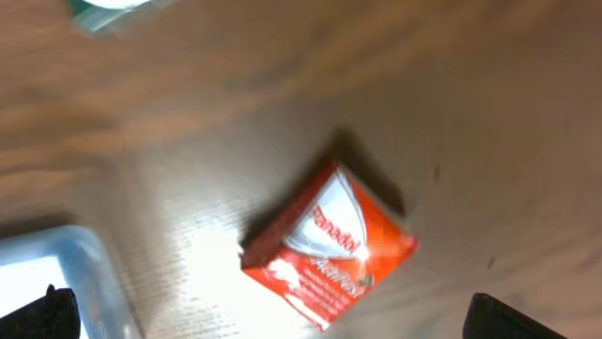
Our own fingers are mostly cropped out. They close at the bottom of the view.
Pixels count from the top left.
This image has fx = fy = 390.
- Am I to the right of the packet at (331,246), meaning I should slide left?
Options: Yes | No
- No
- how much further forward from the fingertips to the packet at (331,246)
Options: 6 cm | 11 cm | 8 cm
- 11 cm
